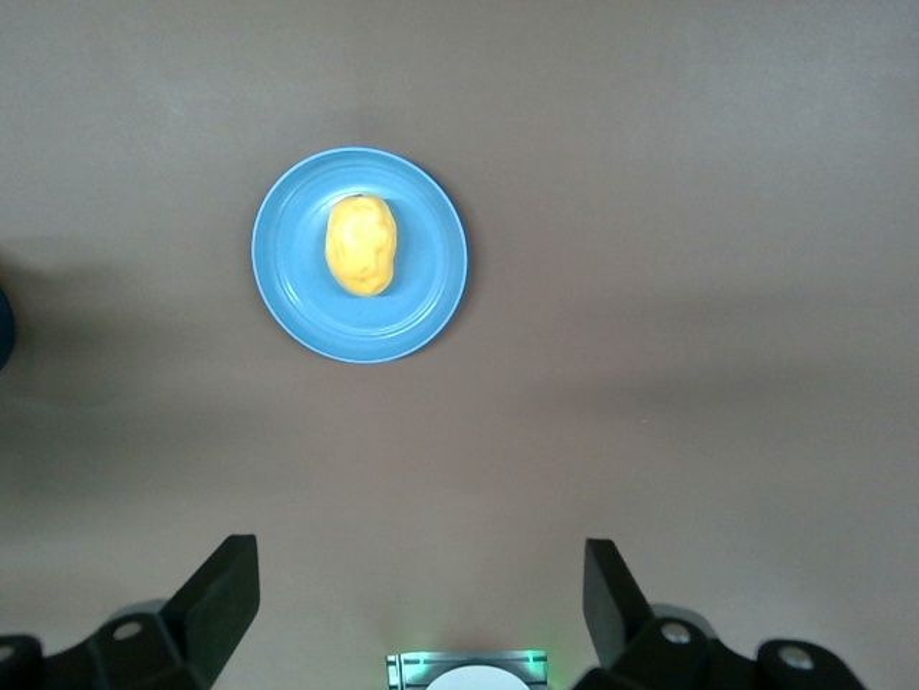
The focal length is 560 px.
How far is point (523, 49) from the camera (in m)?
0.486
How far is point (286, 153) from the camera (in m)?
0.511
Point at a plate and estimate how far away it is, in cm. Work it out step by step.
Position in the image: (339, 324)
Endpoints: (281, 176), (437, 333)
Apparent size = √((437 - 281)² + (333 - 176)²) = 221 px
Physical size ≈ 20.1 cm
Depth = focal length · physical size / apparent size = 560 · 20.1 / 221 = 50.9 cm
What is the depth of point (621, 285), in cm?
54.0
